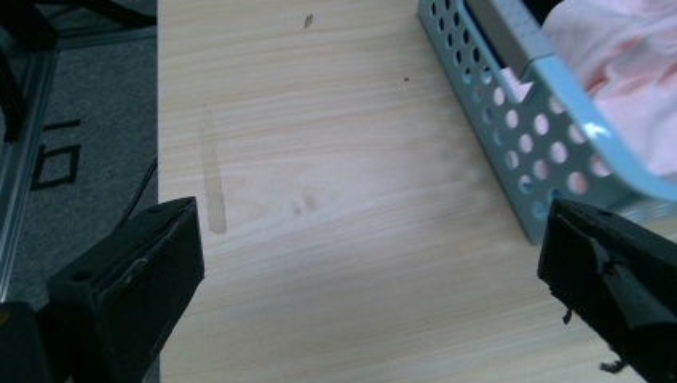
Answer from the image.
**Question:** For this image, determine the depth of point 566,96.
A) 5 cm
B) 19 cm
C) 12 cm
D) 8 cm
**Answer:** C)

**Question:** Need depth of point 610,149 from the camera.
A) 24 cm
B) 11 cm
C) 6 cm
D) 3 cm
**Answer:** B)

**Question:** what is the distance from camera to point 123,45 minus the distance to point 285,161
A) 90 cm
B) 197 cm
C) 133 cm
D) 61 cm
**Answer:** A)

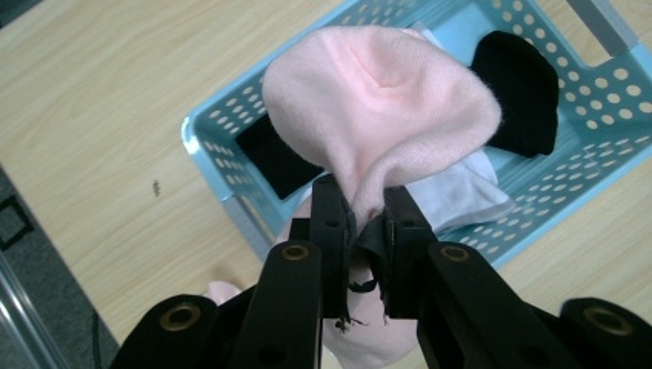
**Question:** For this image, determine the depth of point 563,99.
A) 30 cm
B) 57 cm
**Answer:** A)

**Question:** Need depth of point 462,191 from the camera.
A) 28 cm
B) 89 cm
C) 16 cm
D) 50 cm
**Answer:** A)

**Question:** what is the distance from camera to point 177,17 minus the distance to point 372,208
A) 13 cm
B) 24 cm
C) 45 cm
**Answer:** B)

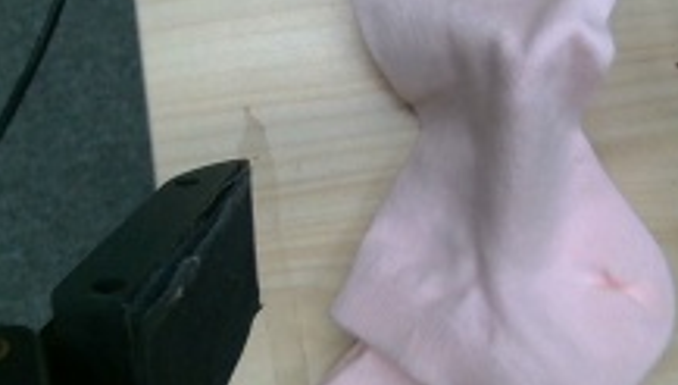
**Question:** For this image, determine the depth of point 48,230.
A) 179 cm
B) 88 cm
**Answer:** B)

**Question:** Need depth of point 560,79 from the camera.
A) 28 cm
B) 16 cm
**Answer:** B)

**Question:** what is the distance from camera to point 20,277 minus the distance to point 554,230
A) 70 cm
B) 149 cm
C) 315 cm
**Answer:** A)

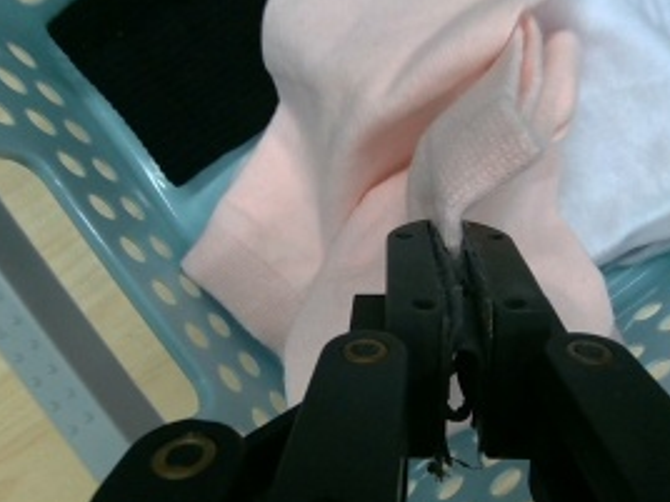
**Question:** For this image, determine the depth of point 663,96.
A) 14 cm
B) 28 cm
C) 55 cm
**Answer:** A)

**Question:** Need depth of point 31,156 from the camera.
A) 4 cm
B) 8 cm
C) 15 cm
D) 29 cm
**Answer:** C)

